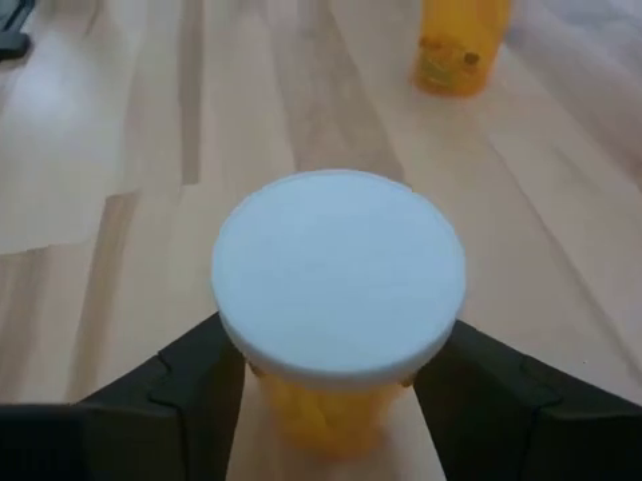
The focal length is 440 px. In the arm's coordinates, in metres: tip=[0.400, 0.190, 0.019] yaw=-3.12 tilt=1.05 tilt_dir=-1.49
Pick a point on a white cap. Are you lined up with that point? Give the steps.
White cap: at (339, 255)
Spot straight below the gripper: (326, 317)
Error right in the image: about 0.002 m
Error up in the image: about -0.010 m, ignoring height (the point only appears above the landing spot because of the viewpoint)
Image right, in the arm's axes = (cos(yaw), sin(yaw)) = (cos(-3.12), sin(-3.12)) = (-1.000, -0.022)
Image up, in the arm's axes = (-sin(yaw), cos(yaw)) = (0.022, -1.000)
Move = error right * image right + error up * image up = 0.002 * (-1.000, -0.022) + (-0.010) * (0.022, -1.000) = (-0.002, 0.010) m
New position = tip + move = (0.400, 0.190) + (-0.002, 0.010) = (0.398, 0.200) m
Length of the move = sqrt((-0.002)^2 + 0.010^2) = 0.010 m
Lined up (within 0.02 m)? 0.010 < 0.02, so yes
